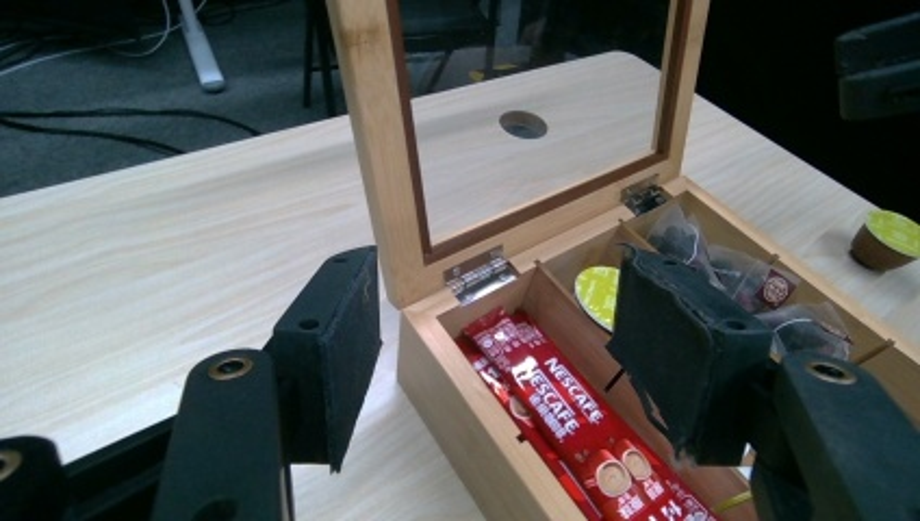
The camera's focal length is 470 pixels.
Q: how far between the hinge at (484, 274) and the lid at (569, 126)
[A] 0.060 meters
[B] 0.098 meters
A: B
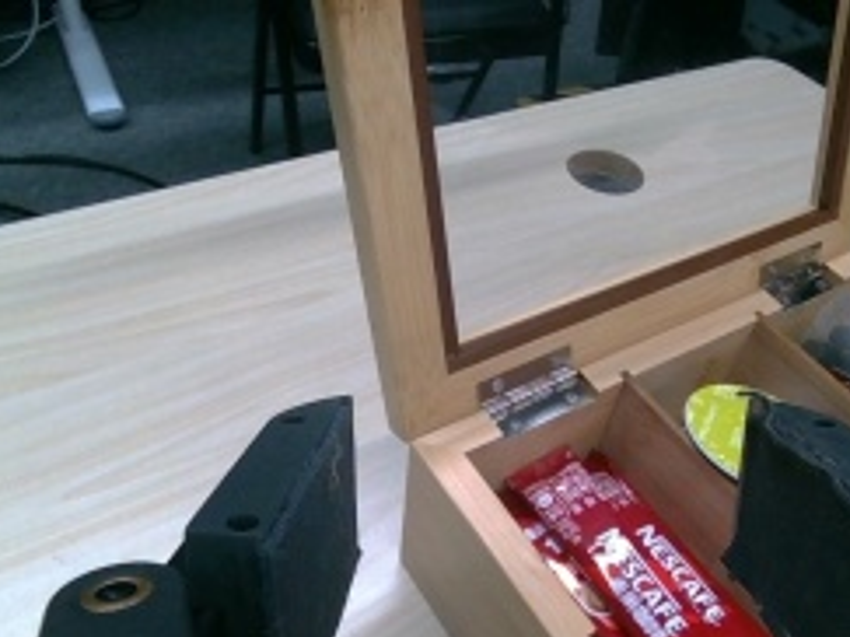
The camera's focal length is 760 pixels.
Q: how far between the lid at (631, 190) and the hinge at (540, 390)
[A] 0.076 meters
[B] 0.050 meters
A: A
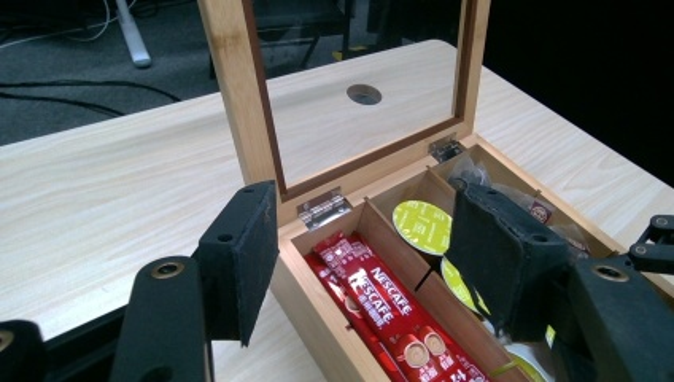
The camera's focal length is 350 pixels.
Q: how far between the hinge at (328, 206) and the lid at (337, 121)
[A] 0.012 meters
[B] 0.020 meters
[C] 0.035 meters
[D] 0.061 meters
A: D
